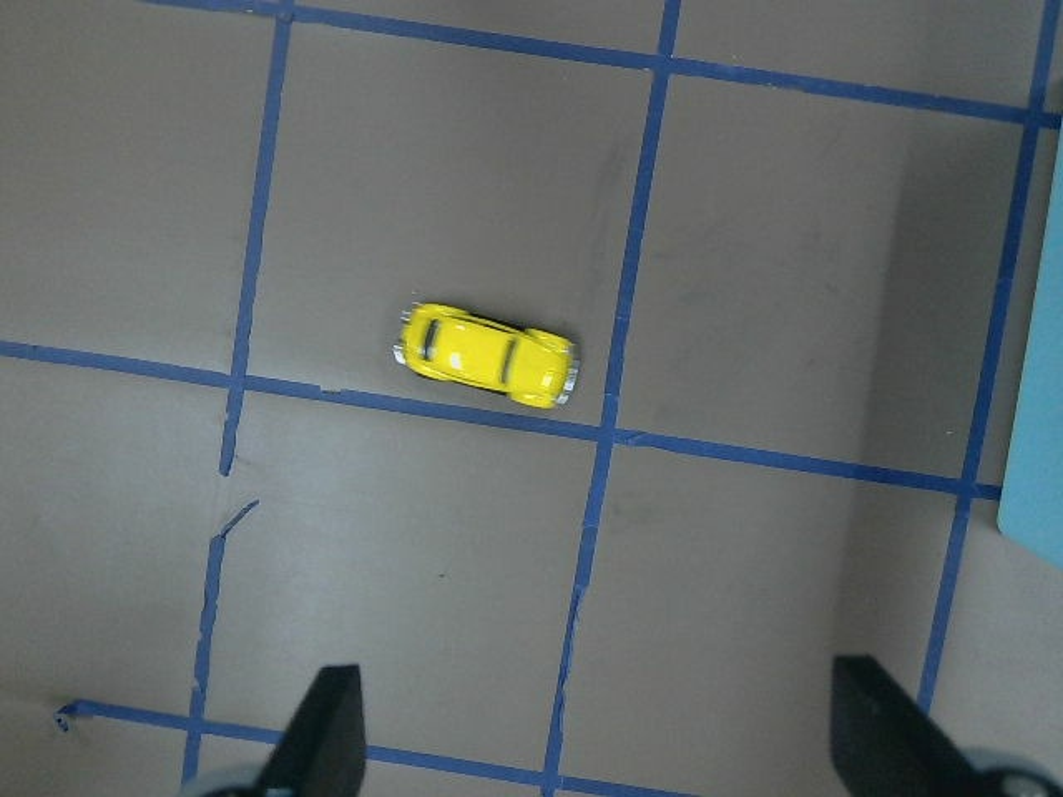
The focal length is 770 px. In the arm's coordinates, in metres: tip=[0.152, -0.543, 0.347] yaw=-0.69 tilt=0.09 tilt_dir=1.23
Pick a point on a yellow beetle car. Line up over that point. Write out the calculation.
Yellow beetle car: at (449, 344)
Where the gripper would land: (571, 479)
Gap right in the image ~ -0.075 m
Gap up in the image ~ 0.090 m
Image right, in the arm's axes = (cos(yaw), sin(yaw)) = (cos(-0.69), sin(-0.69)) = (0.771, -0.637)
Image up, in the arm's axes = (-sin(yaw), cos(yaw)) = (0.637, 0.771)
Move = gap right * image right + gap up * image up = -0.075 * (0.771, -0.637) + 0.090 * (0.637, 0.771) = (0.000, 0.117) m
New position = tip + move = (0.152, -0.543) + (0.000, 0.117) = (0.152, -0.426) m
Length of the move = sqrt(0.000**2 + 0.117**2) = 0.117 m
Lined up to begin with (within 0.02 m)? 0.117 >= 0.02, so no
